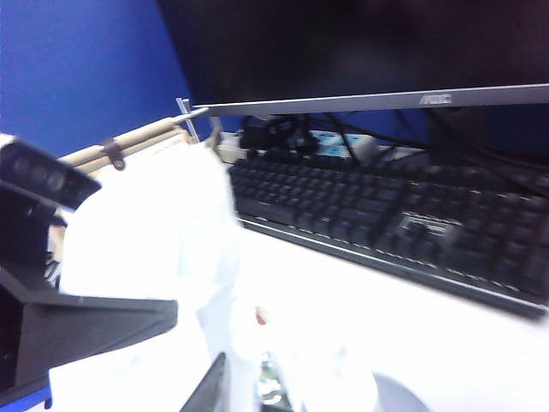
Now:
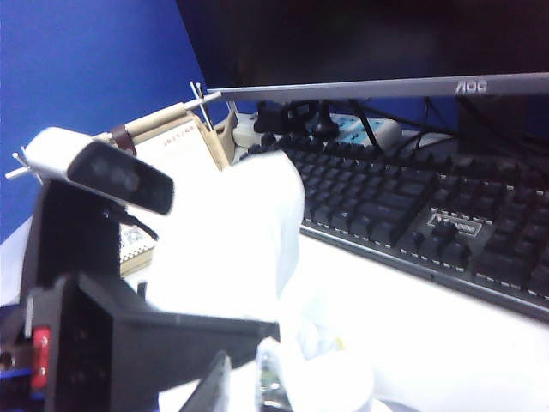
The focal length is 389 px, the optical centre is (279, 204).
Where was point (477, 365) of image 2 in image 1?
[449, 352]
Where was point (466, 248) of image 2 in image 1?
[437, 246]
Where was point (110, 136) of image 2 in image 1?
[101, 148]
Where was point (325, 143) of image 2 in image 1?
[306, 156]
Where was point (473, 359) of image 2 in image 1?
[445, 347]
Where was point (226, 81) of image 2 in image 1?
[213, 97]
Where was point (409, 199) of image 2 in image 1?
[385, 204]
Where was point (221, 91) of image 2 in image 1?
[208, 106]
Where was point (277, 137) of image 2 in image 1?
[262, 152]
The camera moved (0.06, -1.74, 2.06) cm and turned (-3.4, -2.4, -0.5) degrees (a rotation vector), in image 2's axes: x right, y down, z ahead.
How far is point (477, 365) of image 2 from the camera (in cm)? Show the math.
Match in image 1: (449, 352)
Lens distortion: small
With the camera's turn undone = (449, 352) rotated by (3.4, 2.4, 0.5) degrees = (464, 330)
Disparity in y = 330 - 365 = -35 px
Pixels from centre = 330 - 204 = 126 px
Depth = (focal length * move down - pixels from centre * move ahead) / disparity = (389 * (-1.74) - 126 * 2.06) / (-35) = (-676.86 - 259.56) / (-35) = -936.42 / (-35) = 26.8 cm
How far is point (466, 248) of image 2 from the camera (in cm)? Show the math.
Match in image 1: (437, 246)
Lens distortion: small
With the camera's turn undone = (437, 246) rotated by (3.4, 2.4, 0.5) degrees = (455, 225)
Disparity in y = 225 - 248 = -23 px
Pixels from centre = 225 - 204 = 21 px
Depth = (focal length * move down - pixels from centre * move ahead) / disparity = (389 * (-1.74) - 21 * 2.06) / (-23) = (-676.86 - 43.26) / (-23) = -720.12 / (-23) = 31.3 cm
